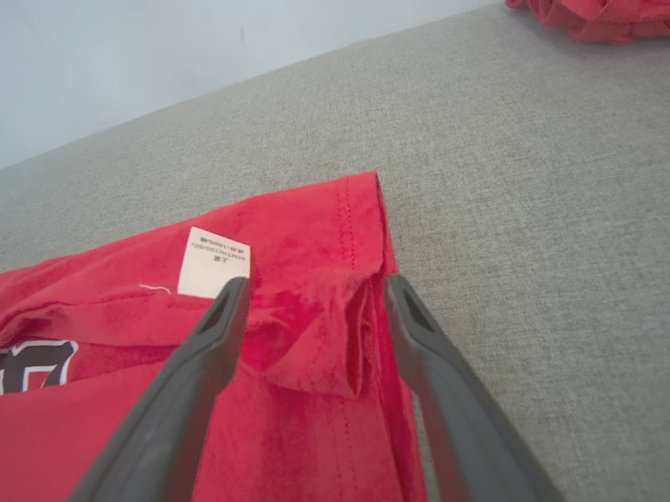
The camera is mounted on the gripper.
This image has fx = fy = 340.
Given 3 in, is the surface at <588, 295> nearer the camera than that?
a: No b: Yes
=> a: No
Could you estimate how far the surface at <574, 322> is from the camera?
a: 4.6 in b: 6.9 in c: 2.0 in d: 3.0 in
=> a: 4.6 in
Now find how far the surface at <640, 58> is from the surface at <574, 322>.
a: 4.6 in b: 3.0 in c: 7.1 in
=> c: 7.1 in
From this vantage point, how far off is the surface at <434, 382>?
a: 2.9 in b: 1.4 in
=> a: 2.9 in
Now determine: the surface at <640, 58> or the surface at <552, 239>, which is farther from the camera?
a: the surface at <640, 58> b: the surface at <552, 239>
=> a: the surface at <640, 58>
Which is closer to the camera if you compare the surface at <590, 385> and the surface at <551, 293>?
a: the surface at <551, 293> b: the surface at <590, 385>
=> b: the surface at <590, 385>
